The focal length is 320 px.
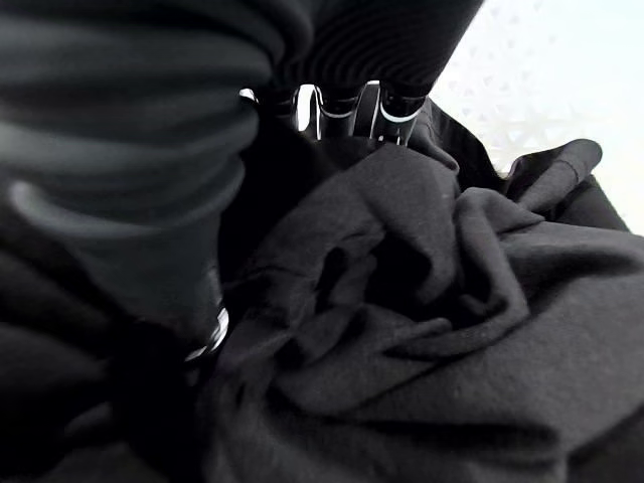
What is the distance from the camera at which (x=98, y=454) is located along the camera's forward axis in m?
0.086

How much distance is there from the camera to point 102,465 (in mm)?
84

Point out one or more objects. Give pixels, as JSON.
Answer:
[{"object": "crumpled black garment", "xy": [423, 302]}]

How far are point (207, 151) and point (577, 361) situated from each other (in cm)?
10.9

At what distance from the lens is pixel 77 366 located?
0.278 ft

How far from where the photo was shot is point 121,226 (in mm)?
72

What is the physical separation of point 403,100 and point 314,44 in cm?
4.7

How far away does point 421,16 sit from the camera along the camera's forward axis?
81 millimetres

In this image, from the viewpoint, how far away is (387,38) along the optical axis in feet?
0.285

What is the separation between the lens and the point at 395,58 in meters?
0.096

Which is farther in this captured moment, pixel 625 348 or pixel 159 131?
pixel 625 348

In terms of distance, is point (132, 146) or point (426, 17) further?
point (426, 17)

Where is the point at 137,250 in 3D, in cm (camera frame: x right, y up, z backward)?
(-4.1, 0.2, -7.7)

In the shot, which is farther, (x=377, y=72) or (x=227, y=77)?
(x=377, y=72)

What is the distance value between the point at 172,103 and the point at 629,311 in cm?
12.9

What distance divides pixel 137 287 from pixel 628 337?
13.7 centimetres

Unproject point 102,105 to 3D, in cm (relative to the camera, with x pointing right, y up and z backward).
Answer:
(-3.5, 2.6, -5.4)

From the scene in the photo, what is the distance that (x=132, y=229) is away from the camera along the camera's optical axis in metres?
0.073
